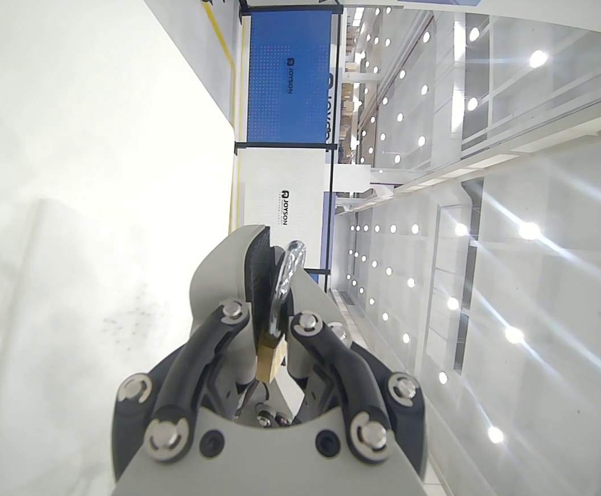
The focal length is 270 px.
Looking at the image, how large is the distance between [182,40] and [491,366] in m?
6.099

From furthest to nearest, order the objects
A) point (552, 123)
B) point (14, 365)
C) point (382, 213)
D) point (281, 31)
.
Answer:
point (382, 213), point (552, 123), point (281, 31), point (14, 365)

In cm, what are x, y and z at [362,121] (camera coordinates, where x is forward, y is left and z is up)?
(778.5, -173.0, 351.7)

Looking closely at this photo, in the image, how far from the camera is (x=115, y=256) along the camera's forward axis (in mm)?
251

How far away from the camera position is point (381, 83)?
719.6cm

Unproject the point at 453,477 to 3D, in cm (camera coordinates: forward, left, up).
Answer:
(510.8, -298.2, -444.1)

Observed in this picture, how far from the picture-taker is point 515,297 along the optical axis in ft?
14.649

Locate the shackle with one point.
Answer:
(287, 275)

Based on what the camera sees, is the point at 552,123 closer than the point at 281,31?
No

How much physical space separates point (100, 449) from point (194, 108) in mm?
451

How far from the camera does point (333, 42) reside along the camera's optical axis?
2.946 m

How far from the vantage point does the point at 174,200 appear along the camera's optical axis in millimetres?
365

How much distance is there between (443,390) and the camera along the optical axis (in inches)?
222.67

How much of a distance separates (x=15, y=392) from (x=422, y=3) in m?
3.875

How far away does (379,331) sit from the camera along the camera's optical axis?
8116mm

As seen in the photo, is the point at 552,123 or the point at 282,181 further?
the point at 552,123

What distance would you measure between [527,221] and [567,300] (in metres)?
1.272

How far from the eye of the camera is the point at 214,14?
215.7 centimetres
